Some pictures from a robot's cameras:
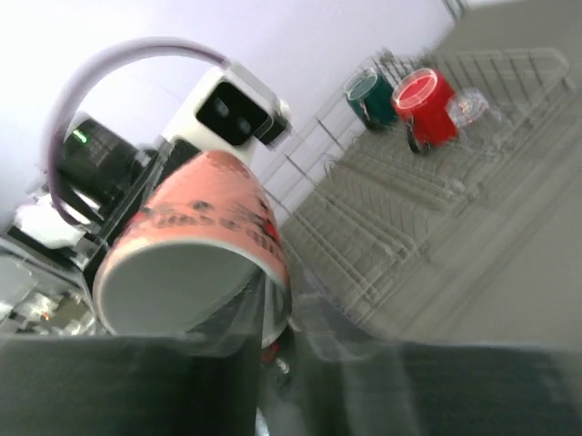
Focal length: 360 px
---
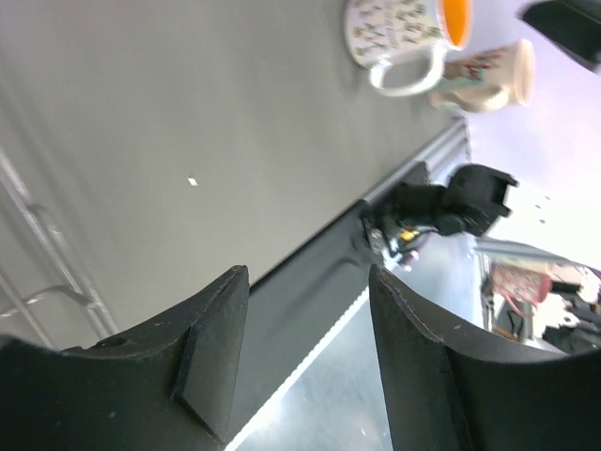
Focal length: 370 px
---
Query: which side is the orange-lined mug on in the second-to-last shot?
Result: left
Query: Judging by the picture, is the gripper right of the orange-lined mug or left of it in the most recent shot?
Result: left
